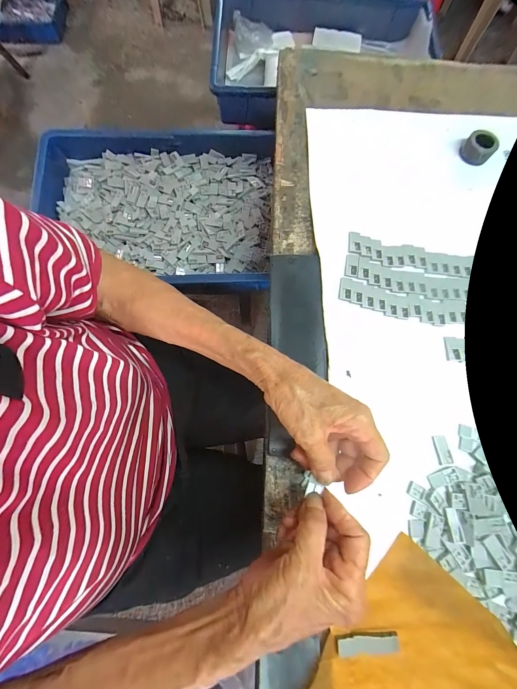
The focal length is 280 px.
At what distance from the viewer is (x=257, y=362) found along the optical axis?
0.218m

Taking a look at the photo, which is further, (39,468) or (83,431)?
(83,431)

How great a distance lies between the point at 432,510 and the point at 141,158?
681mm

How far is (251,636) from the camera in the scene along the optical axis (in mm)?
177

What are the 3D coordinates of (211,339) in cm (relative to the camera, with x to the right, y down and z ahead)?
(-3.9, -0.4, 23.7)

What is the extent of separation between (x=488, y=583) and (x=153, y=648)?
0.290 meters

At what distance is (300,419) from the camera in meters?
0.202

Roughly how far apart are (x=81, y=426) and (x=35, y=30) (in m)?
2.752

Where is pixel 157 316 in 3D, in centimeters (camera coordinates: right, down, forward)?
(-8.9, -2.5, 24.9)

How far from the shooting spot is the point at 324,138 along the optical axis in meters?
0.419

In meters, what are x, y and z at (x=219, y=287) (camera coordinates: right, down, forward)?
(-0.060, -0.088, 0.437)

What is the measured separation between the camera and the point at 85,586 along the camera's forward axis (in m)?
0.210

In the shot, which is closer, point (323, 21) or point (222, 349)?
point (222, 349)

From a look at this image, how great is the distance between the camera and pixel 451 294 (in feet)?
1.068

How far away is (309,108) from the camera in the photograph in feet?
1.258

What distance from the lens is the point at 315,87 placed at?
0.390m

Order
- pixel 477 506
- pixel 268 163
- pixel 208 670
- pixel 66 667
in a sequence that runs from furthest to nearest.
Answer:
pixel 268 163
pixel 477 506
pixel 66 667
pixel 208 670

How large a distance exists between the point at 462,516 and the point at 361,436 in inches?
6.21

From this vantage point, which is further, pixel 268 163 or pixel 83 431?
pixel 268 163

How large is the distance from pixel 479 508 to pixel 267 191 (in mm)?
520

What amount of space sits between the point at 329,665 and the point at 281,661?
0.040 meters

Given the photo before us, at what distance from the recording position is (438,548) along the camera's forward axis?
0.256 meters

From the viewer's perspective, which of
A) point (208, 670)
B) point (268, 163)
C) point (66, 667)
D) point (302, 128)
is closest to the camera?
point (208, 670)
